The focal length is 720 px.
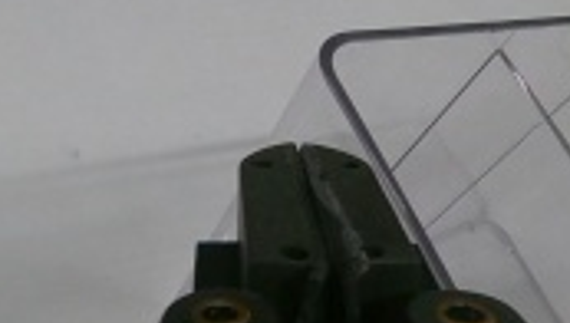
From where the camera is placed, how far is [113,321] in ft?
0.575

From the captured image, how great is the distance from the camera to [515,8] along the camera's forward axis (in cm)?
32.9

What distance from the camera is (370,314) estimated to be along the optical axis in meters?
0.084

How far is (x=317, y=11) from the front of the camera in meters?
0.275

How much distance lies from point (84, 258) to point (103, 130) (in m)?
0.043

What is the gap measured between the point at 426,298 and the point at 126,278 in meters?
0.120

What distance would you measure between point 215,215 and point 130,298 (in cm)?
3.7

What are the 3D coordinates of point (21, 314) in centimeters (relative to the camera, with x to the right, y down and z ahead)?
(-6.4, 3.7, 16.7)

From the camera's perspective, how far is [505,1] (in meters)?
0.329

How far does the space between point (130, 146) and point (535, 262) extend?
0.142 meters

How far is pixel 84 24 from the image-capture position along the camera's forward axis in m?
0.228

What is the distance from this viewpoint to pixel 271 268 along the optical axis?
8.4 cm

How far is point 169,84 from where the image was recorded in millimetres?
227

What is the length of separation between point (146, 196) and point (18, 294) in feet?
0.151

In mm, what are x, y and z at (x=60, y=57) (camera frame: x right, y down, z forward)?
(-69, -32, 217)

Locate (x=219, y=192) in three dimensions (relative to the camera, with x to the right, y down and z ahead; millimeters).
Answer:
(-20, 9, 210)

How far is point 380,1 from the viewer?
0.961ft
